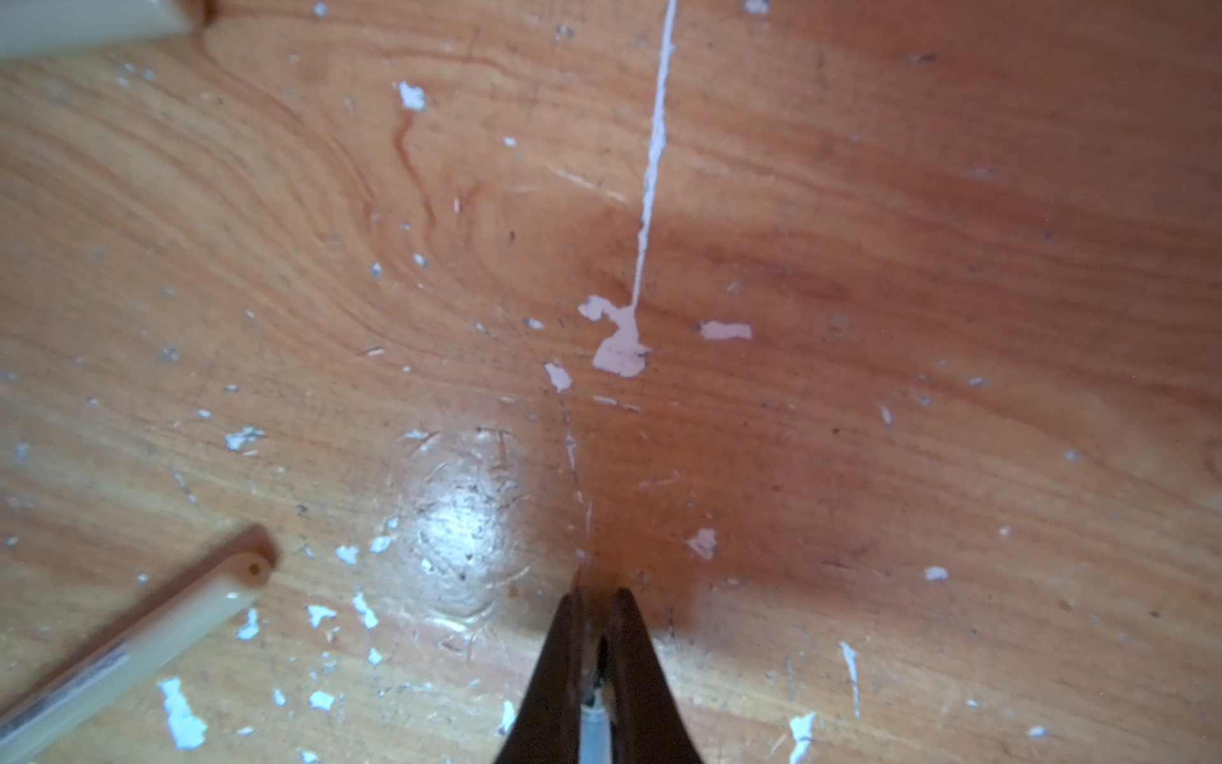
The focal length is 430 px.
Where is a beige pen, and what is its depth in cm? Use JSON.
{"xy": [150, 643], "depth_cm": 9.5}
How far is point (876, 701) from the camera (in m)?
0.099
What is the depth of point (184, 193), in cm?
8.4
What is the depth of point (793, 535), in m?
0.092
